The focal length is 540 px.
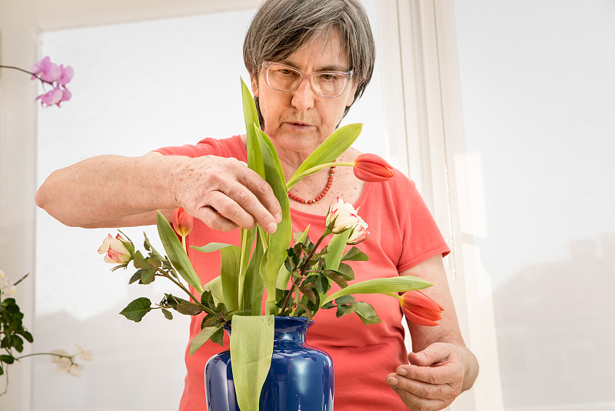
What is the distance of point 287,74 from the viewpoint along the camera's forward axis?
1048mm

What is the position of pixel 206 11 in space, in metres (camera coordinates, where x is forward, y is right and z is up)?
(2.11, -0.39, 0.75)

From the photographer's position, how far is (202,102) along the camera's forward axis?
2061 mm

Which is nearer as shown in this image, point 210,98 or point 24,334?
point 24,334

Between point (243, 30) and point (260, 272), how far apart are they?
1648 millimetres

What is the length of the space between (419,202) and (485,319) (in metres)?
0.83

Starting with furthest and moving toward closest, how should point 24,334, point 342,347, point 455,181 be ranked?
point 455,181, point 24,334, point 342,347

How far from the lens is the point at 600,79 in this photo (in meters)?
1.86

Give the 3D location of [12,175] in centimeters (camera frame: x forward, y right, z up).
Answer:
(204, -111, 11)

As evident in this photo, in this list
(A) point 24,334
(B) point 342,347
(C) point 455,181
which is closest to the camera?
(B) point 342,347

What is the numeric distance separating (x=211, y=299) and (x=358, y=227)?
0.63 ft

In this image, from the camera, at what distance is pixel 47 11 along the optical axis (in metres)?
2.14

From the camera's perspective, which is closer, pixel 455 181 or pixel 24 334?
pixel 24 334

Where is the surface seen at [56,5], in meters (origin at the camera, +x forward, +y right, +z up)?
(2.15, -0.99, 0.79)

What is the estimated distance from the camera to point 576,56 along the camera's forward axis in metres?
1.89

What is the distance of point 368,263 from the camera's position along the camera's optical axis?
1.11 m

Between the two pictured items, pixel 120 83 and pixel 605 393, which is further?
pixel 120 83

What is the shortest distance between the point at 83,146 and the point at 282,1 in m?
1.31

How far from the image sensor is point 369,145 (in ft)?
6.65

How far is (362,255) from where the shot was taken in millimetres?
655

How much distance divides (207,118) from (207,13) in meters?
0.42

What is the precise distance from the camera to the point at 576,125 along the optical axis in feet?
6.14

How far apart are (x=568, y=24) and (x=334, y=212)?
1.69 metres
